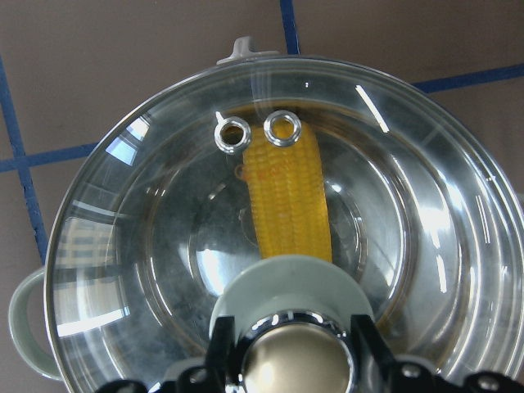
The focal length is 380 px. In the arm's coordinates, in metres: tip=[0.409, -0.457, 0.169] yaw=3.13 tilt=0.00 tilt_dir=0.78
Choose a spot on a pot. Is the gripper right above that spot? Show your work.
Pot: pixel (159, 224)
Where the gripper would land: (292, 336)
Gap right in the picture ≈ -0.078 m
Gap up in the picture ≈ 0.035 m
Picture right, in the arm's axes = (cos(yaw), sin(yaw)) = (cos(3.13), sin(3.13)) = (-1.000, 0.012)
Picture up, in the arm's axes = (-sin(yaw), cos(yaw)) = (-0.012, -1.000)
Move = gap right · picture right + gap up · picture up = -0.078 · (-1.000, 0.012) + 0.035 · (-0.012, -1.000) = (0.078, -0.036) m
Goal = tip + move = (0.409, -0.457) + (0.078, -0.036) = (0.487, -0.493) m
Distance to move = √(0.078² + (-0.036)²) = 0.086 m
Lined up (within 0.02 m)? 0.086 ≥ 0.02, so no
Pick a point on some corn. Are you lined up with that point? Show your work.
Corn: pixel (282, 176)
Where the gripper would land: (292, 336)
Gap right in the picture ≈ -0.001 m
Gap up in the picture ≈ 0.065 m
Picture right, in the arm's axes = (cos(yaw), sin(yaw)) = (cos(3.13), sin(3.13)) = (-1.000, 0.012)
Picture up, in the arm's axes = (-sin(yaw), cos(yaw)) = (-0.012, -1.000)
Move = gap right · picture right + gap up · picture up = -0.001 · (-1.000, 0.012) + 0.065 · (-0.012, -1.000) = (0.000, -0.065) m
Goal = tip + move = (0.409, -0.457) + (0.000, -0.065) = (0.409, -0.522) m
Distance to move = √(0.000² + (-0.065)²) = 0.065 m
Lined up (within 0.02 m)? 0.065 ≥ 0.02, so no
